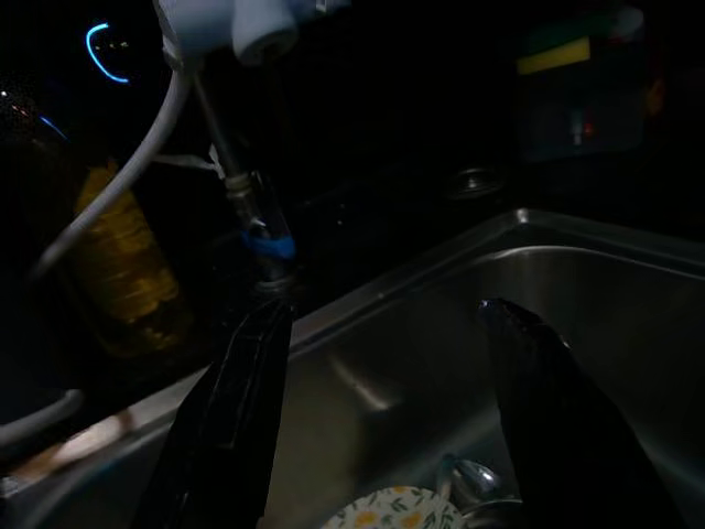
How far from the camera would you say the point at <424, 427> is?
46.2cm
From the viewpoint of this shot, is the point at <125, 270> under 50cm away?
yes
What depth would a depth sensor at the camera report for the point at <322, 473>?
42.1cm
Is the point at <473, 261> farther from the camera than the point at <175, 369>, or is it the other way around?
the point at <473, 261>
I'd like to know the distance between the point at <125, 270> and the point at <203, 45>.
21.5cm
